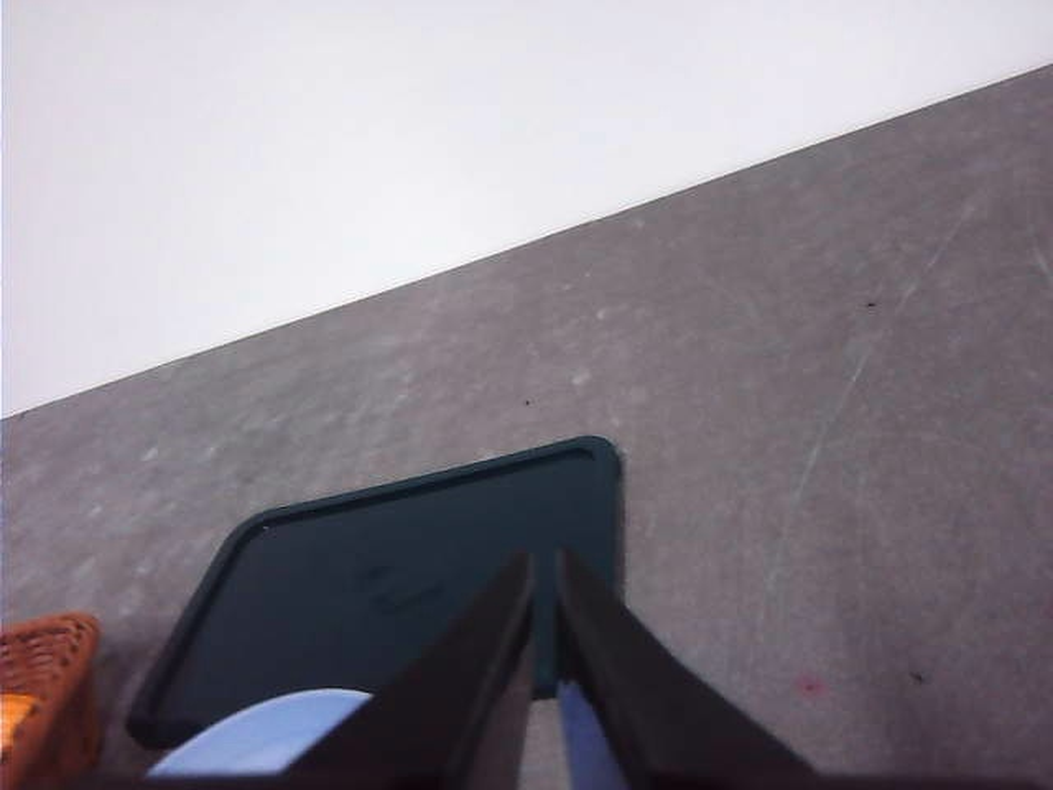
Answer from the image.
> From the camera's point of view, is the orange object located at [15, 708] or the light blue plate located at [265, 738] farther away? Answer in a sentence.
Between the light blue plate located at [265, 738] and the orange object located at [15, 708], the one lying at greater depth is the orange object.
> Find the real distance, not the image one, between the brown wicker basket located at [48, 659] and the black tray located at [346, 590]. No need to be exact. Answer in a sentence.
Taking depth into account, the brown wicker basket located at [48, 659] and the black tray located at [346, 590] are 15 cm apart.
